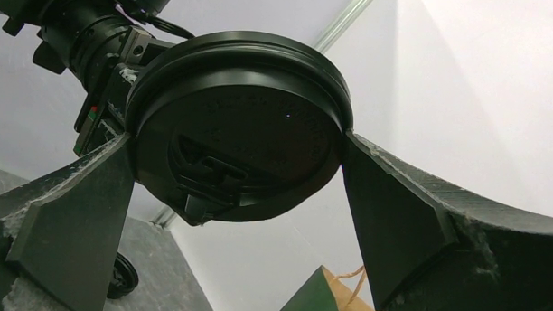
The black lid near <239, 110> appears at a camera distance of 131 mm.
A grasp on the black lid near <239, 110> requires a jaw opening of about 79 mm.
